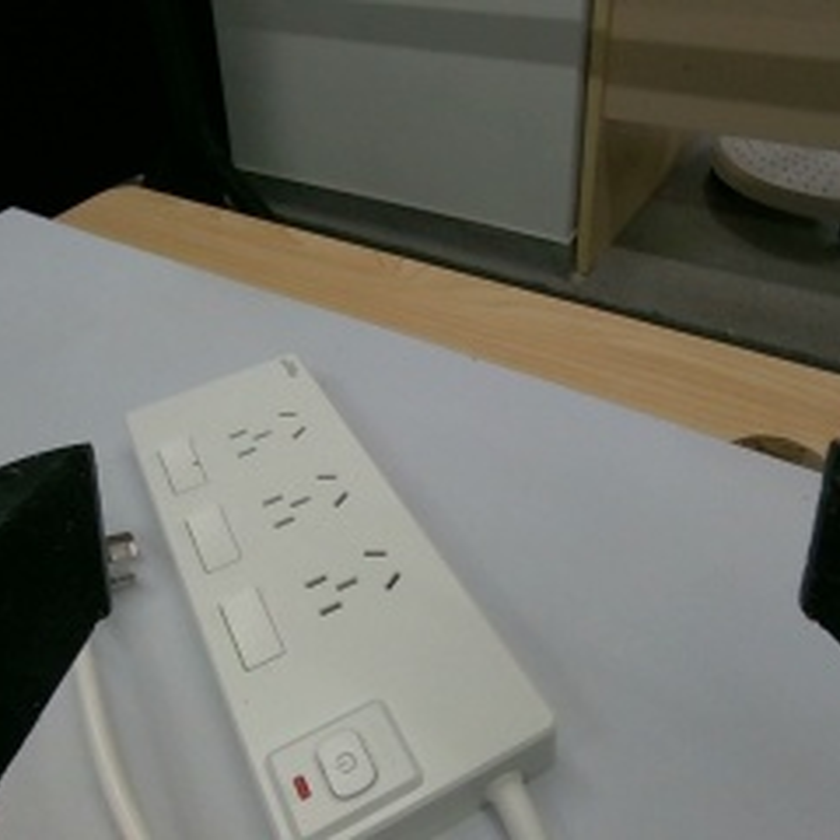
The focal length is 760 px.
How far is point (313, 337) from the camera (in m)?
0.417
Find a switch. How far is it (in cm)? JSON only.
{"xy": [246, 617], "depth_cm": 25.6}
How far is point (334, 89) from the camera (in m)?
1.588
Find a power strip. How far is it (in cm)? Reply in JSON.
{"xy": [390, 712], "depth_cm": 22.6}
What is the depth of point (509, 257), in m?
1.599
